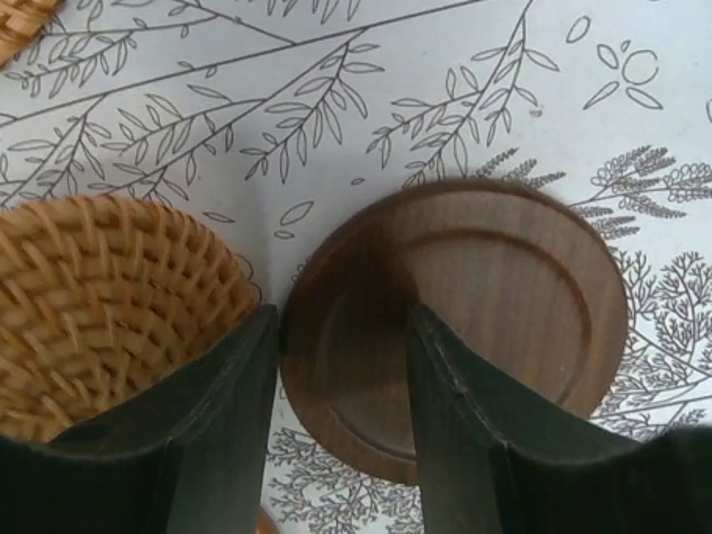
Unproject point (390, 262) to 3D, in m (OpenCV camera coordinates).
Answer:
(0.008, -0.001, 0.147)

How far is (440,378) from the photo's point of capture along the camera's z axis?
3.85 inches

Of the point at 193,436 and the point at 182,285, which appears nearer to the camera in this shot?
the point at 193,436

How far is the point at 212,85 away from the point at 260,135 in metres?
0.015

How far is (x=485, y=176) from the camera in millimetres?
145

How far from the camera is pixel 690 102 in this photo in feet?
0.466

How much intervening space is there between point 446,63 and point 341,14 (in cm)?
2.5

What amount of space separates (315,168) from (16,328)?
0.227 feet

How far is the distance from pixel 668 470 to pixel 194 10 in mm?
121

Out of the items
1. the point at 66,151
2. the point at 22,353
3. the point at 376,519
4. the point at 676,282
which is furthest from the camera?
the point at 376,519

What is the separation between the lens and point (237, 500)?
9.5 centimetres

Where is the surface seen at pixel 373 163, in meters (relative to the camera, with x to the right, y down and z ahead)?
(0.004, -0.024, 0.141)

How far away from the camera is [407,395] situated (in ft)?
0.541

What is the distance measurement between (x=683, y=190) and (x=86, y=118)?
14.1cm

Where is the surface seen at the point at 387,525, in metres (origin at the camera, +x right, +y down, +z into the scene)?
(0.010, 0.079, 0.191)

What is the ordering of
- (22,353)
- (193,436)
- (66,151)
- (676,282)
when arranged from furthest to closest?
(676,282)
(66,151)
(22,353)
(193,436)

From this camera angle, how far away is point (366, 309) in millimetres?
152

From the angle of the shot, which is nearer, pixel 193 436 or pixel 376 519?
pixel 193 436

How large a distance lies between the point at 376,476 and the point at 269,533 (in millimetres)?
37

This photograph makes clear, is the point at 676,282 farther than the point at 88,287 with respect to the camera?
Yes

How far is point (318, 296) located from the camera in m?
0.150

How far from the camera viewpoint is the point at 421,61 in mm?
132

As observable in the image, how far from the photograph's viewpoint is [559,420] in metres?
0.082
